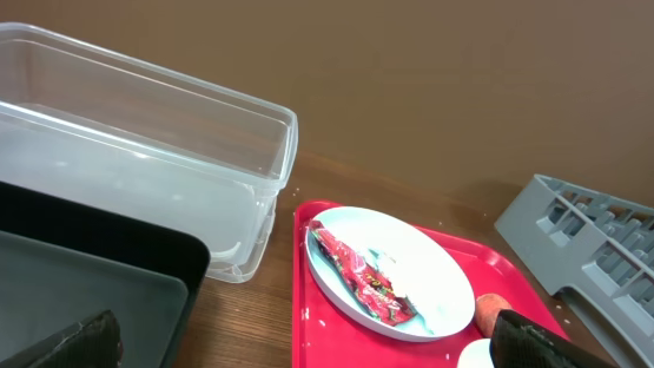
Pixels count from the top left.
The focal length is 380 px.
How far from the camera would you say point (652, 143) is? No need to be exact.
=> Measured from the camera, point (652, 143) is 63 cm away.
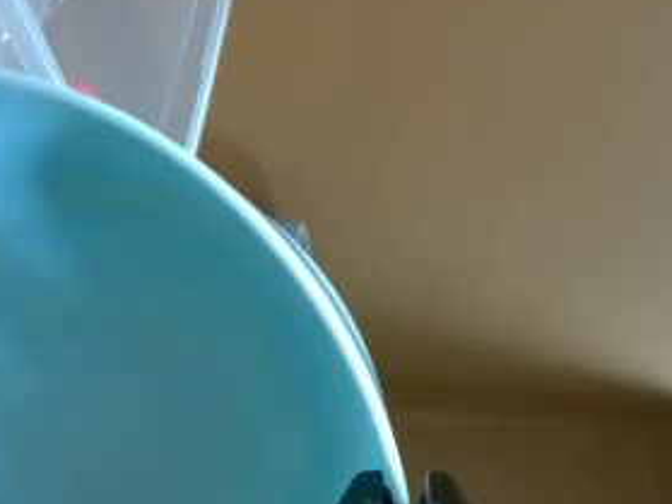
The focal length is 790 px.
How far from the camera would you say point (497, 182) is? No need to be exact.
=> Measured from the camera, point (497, 182) is 78 cm away.
